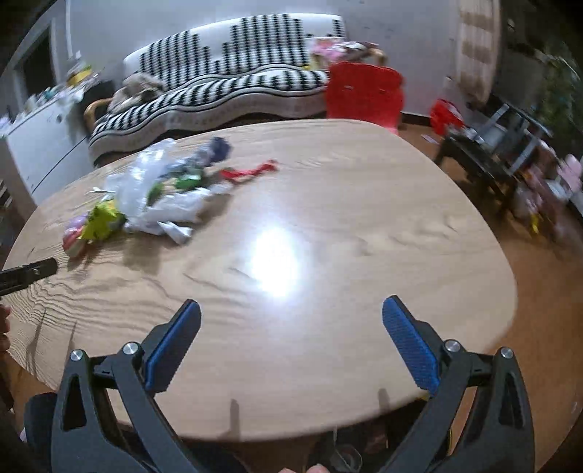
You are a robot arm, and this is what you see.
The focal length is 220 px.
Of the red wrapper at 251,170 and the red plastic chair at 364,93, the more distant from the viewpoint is the red plastic chair.
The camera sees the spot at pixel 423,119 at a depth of 1650 mm.
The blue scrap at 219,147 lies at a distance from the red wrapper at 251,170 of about 61 mm.
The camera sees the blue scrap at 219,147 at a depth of 294 mm.
